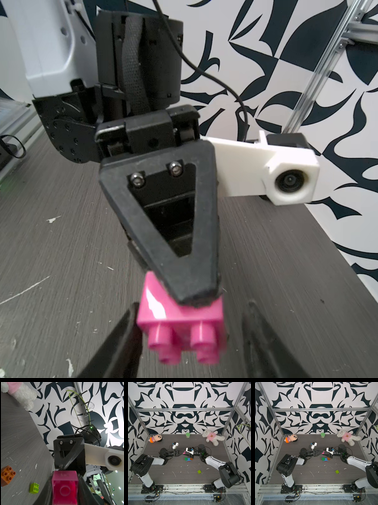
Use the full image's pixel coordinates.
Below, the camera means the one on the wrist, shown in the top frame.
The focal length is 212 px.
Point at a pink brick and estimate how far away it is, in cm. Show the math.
Location: (181, 324)
Edge pixels: (138, 313), (225, 331)
Size in the image = √((225 - 138)² + (331 - 313)²) = 89 px
Real size ≈ 3.2 cm
Distance = focal length · real size / size in the image = 212 · 3.2 / 89 = 7.6 cm
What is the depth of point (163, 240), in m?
0.086
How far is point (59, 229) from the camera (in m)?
0.335
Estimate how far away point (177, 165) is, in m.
0.112
